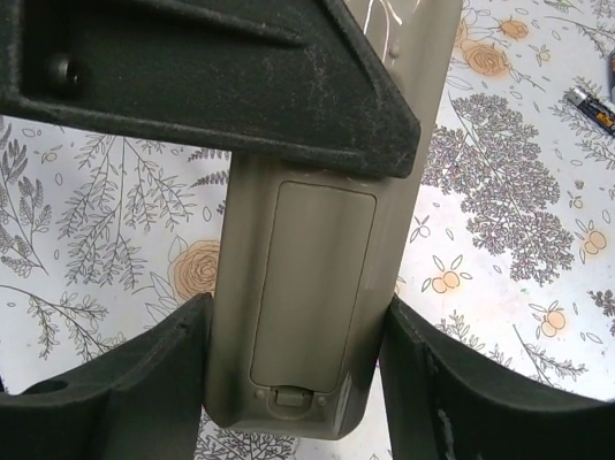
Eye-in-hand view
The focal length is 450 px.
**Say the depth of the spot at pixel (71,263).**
roughly 24.1 centimetres

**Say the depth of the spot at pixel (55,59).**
roughly 7.9 centimetres

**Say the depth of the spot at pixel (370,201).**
roughly 11.0 centimetres

